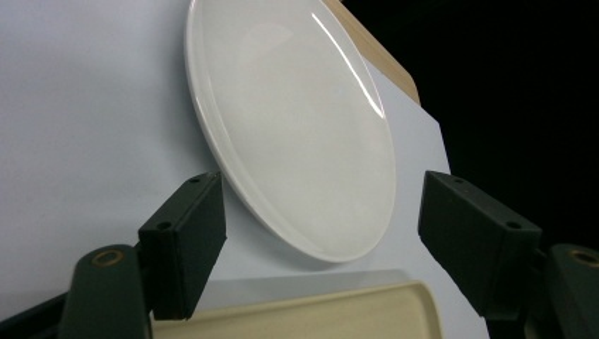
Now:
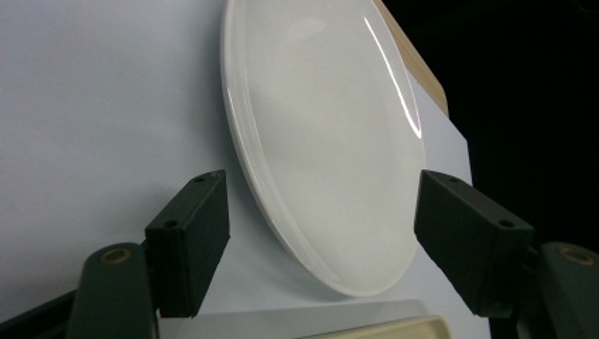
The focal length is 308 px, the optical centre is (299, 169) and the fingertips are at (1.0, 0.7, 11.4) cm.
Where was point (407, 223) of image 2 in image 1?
[379, 199]
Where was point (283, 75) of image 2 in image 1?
[246, 79]
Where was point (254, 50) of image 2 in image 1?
[216, 58]
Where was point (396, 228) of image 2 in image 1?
[369, 204]
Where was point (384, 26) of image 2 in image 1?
[336, 21]
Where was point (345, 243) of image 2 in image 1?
[322, 220]
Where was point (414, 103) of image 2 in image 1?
[375, 89]
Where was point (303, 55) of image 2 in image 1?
[261, 58]
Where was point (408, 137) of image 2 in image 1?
[374, 122]
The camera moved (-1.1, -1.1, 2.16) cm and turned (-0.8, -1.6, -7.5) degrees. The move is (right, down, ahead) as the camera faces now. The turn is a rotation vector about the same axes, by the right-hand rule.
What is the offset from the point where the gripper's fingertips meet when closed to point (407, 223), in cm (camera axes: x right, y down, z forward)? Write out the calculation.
In image 1: (379, 199)
Lens distortion: small
With the camera's turn undone = (379, 199) rotated by (0.8, 1.6, 7.5) degrees = (384, 206)
Disparity in x = 384 - 407 = -23 px
Pixels from centre = 384 - 299 = 85 px
Depth = (focal length * move right - pixels from centre * move ahead) / disparity = (308 * (-1.1) - 85 * 2.16) / (-23) = (-338.8 - 183.6) / (-23) = -522.4 / (-23) = 22.7 cm
Right of the camera = (x - centre x) * depth / focal length = (407 - 299) * 22.7 / 308 = 8.0 cm
Down from the camera = (y - centre y) * depth / focal length = (223 - 169) * 22.7 / 308 = 4.0 cm
From the fingertips = (right, down, depth) - fingertips = (8.0, 4.0, 22.7) - (1.0, 0.7, 11.4) = (7.0, 3.3, 11.3) cm
Between the fingers? no
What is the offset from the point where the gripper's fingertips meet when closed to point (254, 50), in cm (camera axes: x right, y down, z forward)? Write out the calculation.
In image 1: (216, 58)
Lens distortion: small
With the camera's turn undone = (216, 58) rotated by (0.8, 1.6, 7.5) degrees = (240, 45)
Disparity in x = 240 - 254 = -14 px
Pixels from centre = 240 - 299 = -59 px
Depth = (focal length * move right - pixels from centre * move ahead) / disparity = (308 * (-1.1) - (-59) * 2.16) / (-14) = (-338.8 - (-127.44)) / (-14) = -211.36 / (-14) = 15.1 cm
Right of the camera = (x - centre x) * depth / focal length = (254 - 299) * 15.1 / 308 = -2.2 cm
Down from the camera = (y - centre y) * depth / focal length = (50 - 169) * 15.1 / 308 = -5.8 cm
From the fingertips = (right, down, depth) - fingertips = (-2.2, -5.8, 15.1) - (1.0, 0.7, 11.4) = (-3.2, -6.5, 3.7) cm
Between the fingers? no
